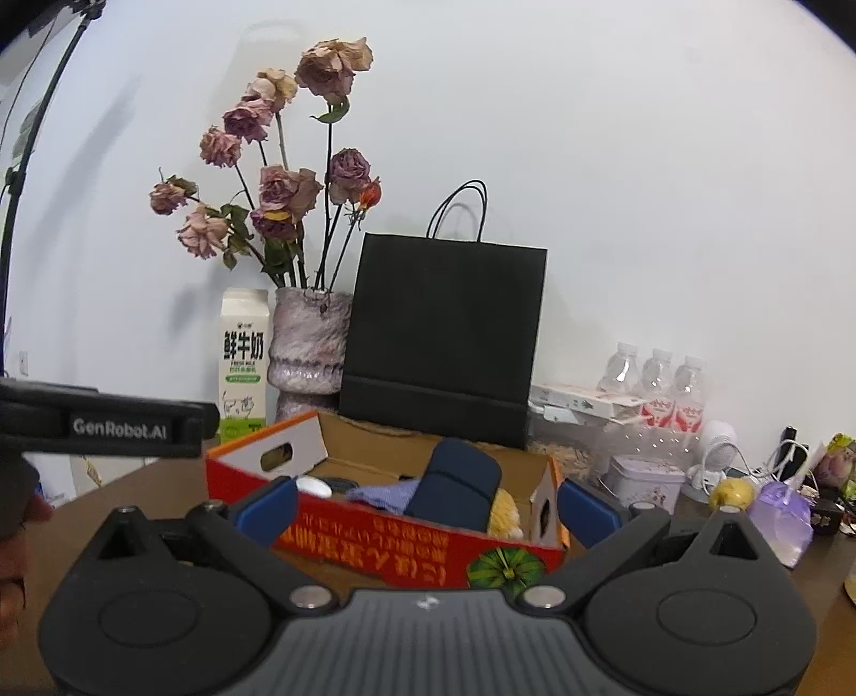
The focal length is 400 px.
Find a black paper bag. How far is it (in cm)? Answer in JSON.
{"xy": [444, 317], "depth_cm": 51.0}
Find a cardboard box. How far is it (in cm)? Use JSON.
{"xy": [405, 552], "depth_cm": 28.9}
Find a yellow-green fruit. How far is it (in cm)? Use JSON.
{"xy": [732, 491], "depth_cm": 41.7}
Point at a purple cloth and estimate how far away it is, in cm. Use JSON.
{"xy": [390, 499], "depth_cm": 35.4}
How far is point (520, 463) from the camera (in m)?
0.484
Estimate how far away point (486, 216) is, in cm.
58.8
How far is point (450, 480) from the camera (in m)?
0.340
